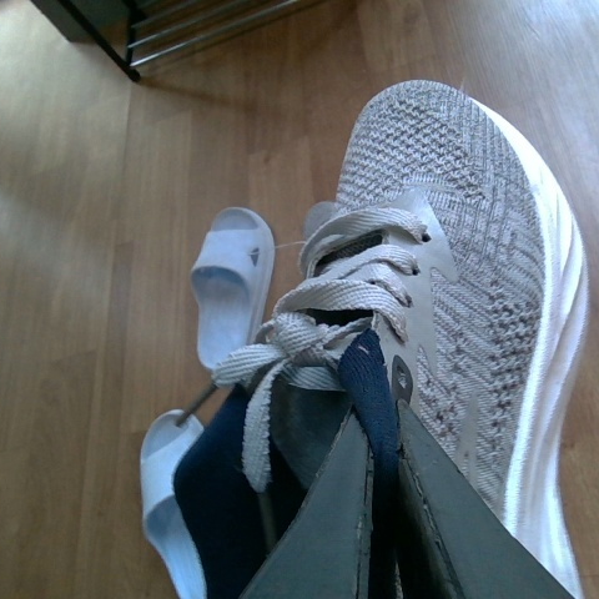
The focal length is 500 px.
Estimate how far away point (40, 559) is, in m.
0.670
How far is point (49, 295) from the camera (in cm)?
83.1
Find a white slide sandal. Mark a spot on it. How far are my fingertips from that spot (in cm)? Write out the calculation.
Where the fingertips would meet: at (379, 417), depth ≈ 10.0 cm
White slide sandal: at (231, 273), depth ≈ 67.4 cm
Ahead = object depth − fingertip depth = 67.4 − 10.0 = 57.4 cm
Right of the fingertips ≈ -15.6 cm
Down from the fingertips ≈ -6.6 cm
Straight-line distance = √(ahead² + right² + down²) = √(57.4² + (-15.6)² + (-6.6)²) = 59.8 cm
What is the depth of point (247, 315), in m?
0.658
